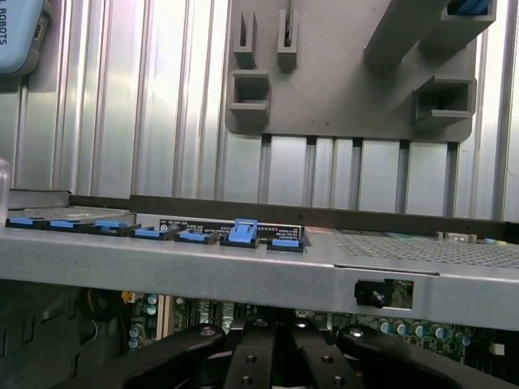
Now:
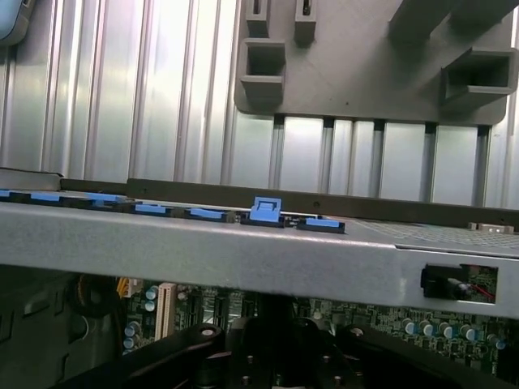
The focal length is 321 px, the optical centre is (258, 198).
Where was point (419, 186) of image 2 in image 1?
[395, 195]
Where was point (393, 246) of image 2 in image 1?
[332, 266]
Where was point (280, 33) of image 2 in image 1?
[265, 58]
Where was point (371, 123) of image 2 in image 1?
[350, 141]
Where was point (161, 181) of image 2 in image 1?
[159, 196]
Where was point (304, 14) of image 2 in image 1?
[285, 45]
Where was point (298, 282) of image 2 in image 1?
[260, 294]
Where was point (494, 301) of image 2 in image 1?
[411, 307]
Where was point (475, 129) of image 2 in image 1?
[445, 145]
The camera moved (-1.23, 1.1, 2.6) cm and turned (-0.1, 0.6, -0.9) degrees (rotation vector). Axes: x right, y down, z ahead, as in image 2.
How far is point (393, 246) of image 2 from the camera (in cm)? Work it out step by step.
Same point in image 1: (332, 266)
Lens distortion: small
Corrected for the turn = (332, 266) rotated by (0.1, -0.6, 0.9) degrees = (327, 266)
Disparity in x = 327 − 393 = -66 px
Pixels from centre = 327 − 258 = 69 px
Depth = (focal length × move right − pixels from centre × move ahead) / disparity = (321 × (-1.23) − 69 × 2.6) / (-66) = (-394.83 − 179.4) / (-66) = -574.23 / (-66) = 8.7 cm
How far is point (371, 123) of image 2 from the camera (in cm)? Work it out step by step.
Same point in image 1: (350, 141)
Lens distortion: small
Corrected for the turn = (350, 141) rotated by (0.1, -0.6, 0.9) degrees = (347, 142)
Disparity in x = 347 − 371 = -24 px
Pixels from centre = 347 − 258 = 89 px
Depth = (focal length × move right − pixels from centre × move ahead) / disparity = (321 × (-1.23) − 89 × 2.6) / (-24) = (-394.83 − 231.4) / (-24) = -626.23 / (-24) = 26.1 cm
